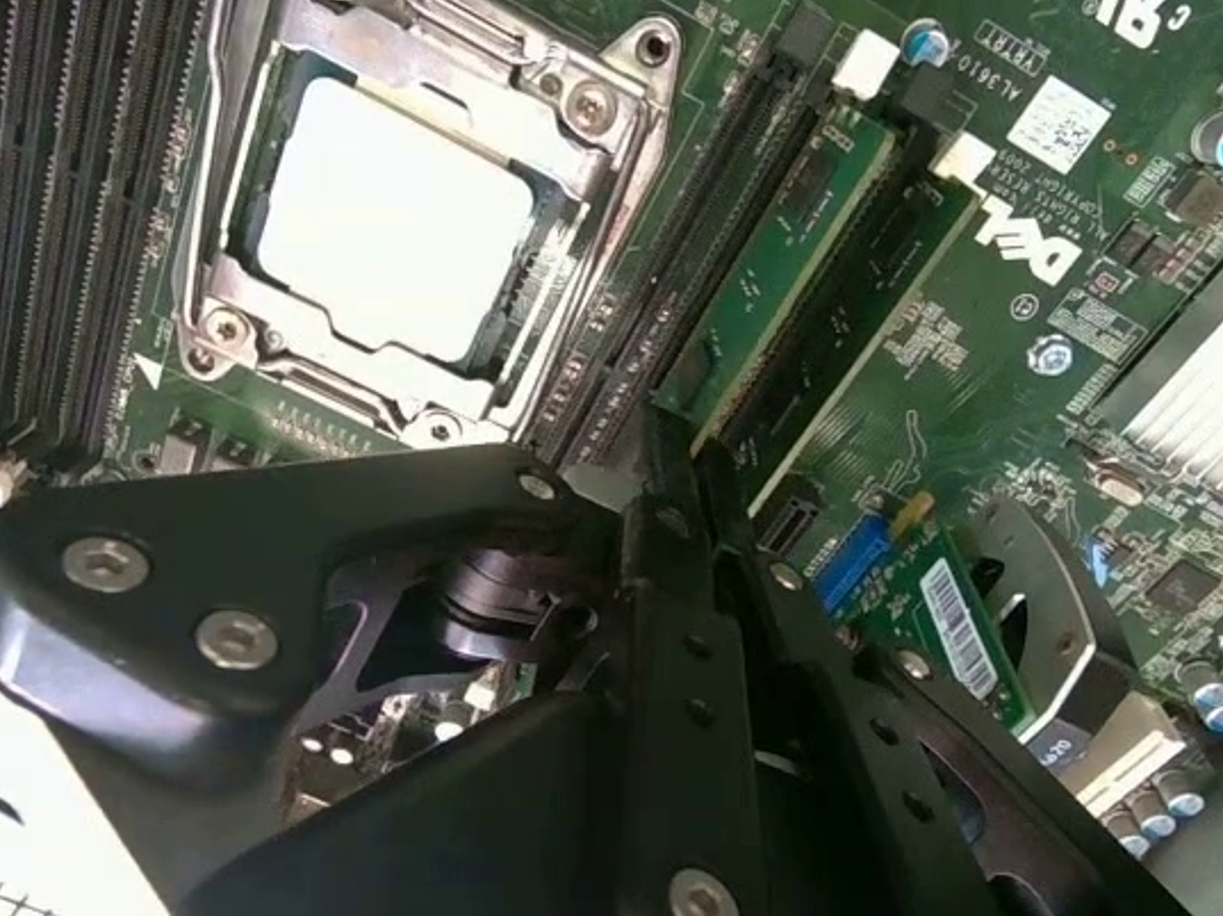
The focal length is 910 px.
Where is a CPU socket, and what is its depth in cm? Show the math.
Location: (427, 169)
Edge pixels: (199, 164), (619, 247)
Span in pixels = sqrt((619 - 199)^2 + (247 - 164)^2) = 428 px
True span: about 7.8 cm
Depth = focal length * true span / span in pixels = 910 * 7.8 / 428 = 16.6 cm
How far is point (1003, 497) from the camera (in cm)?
16.2
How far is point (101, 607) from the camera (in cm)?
7.0
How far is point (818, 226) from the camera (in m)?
0.148
